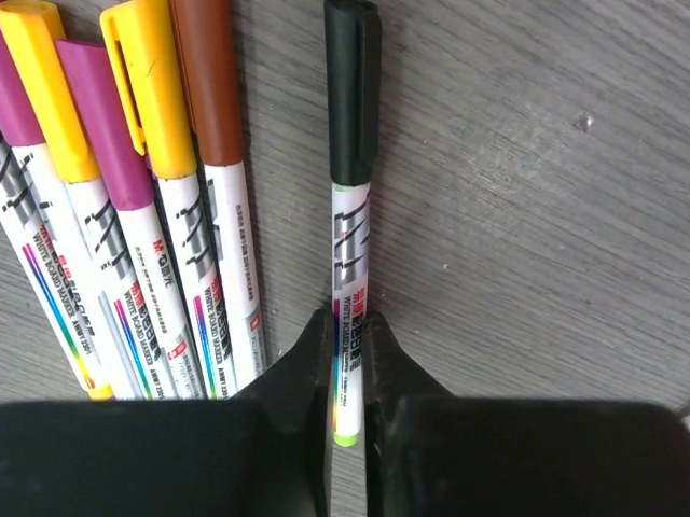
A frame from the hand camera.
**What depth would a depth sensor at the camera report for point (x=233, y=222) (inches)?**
4.9 inches

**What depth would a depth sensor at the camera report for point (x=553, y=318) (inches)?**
5.6 inches

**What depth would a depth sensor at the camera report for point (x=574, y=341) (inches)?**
5.8 inches

